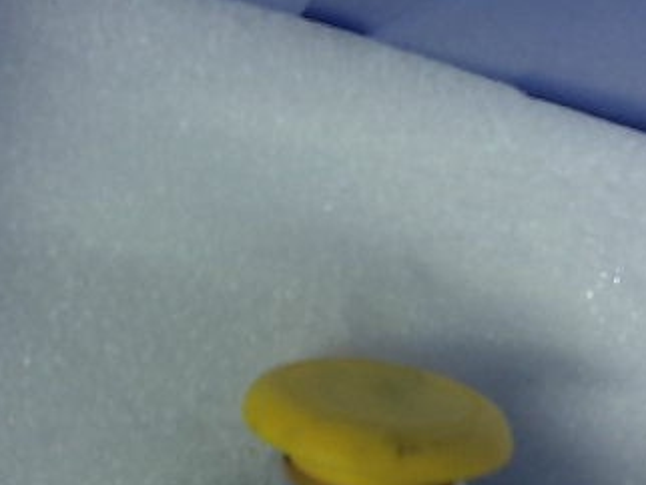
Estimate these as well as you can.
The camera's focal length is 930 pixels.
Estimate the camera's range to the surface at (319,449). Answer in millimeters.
approx. 124 mm
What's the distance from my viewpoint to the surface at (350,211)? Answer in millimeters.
approx. 152 mm
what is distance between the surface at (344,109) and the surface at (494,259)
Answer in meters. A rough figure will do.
approx. 0.04 m
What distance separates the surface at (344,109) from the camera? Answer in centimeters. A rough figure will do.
approx. 15 cm
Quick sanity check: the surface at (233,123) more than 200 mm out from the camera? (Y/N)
N
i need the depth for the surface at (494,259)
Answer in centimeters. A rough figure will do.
approx. 16 cm
